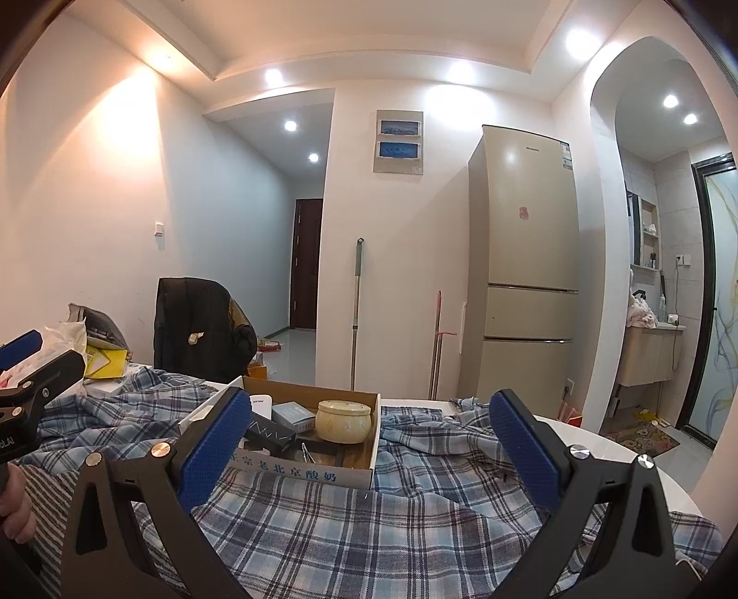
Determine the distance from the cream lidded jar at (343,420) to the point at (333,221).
1.61 meters
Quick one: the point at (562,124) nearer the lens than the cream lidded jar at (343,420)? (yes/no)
no
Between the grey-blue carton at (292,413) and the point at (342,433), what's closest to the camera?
the point at (342,433)
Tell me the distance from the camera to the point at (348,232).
1.76 meters
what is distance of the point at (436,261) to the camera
1.70 meters
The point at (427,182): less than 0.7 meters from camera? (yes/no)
no
